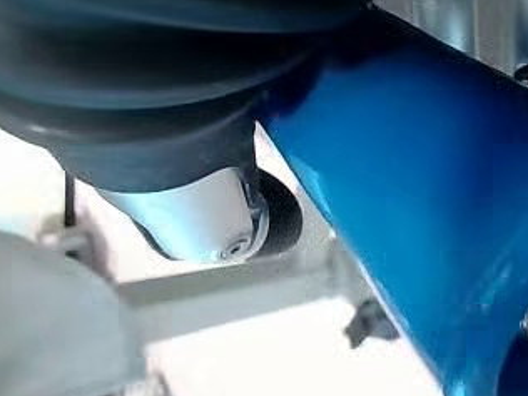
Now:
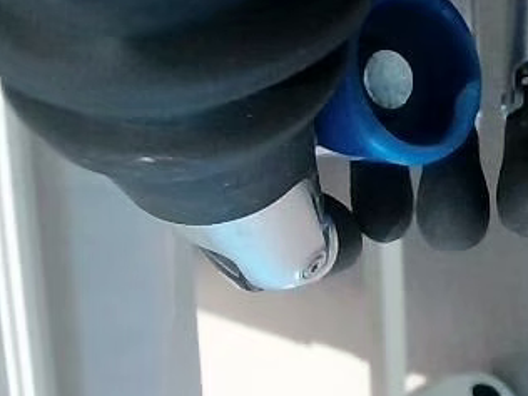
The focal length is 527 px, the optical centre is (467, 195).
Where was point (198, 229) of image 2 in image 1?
on the gripper
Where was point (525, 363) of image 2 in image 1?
hidden
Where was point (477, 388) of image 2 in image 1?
hidden
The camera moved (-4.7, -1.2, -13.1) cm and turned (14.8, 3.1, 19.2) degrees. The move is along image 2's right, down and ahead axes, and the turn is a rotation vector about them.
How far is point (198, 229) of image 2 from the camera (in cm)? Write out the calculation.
Match in image 1: it moves with the camera, so can't triangulate
Estimated depth ≈ 8.1 cm
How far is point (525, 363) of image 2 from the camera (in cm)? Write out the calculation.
Match in image 1: hidden, so can't triangulate
Estimated depth ≈ 70.8 cm
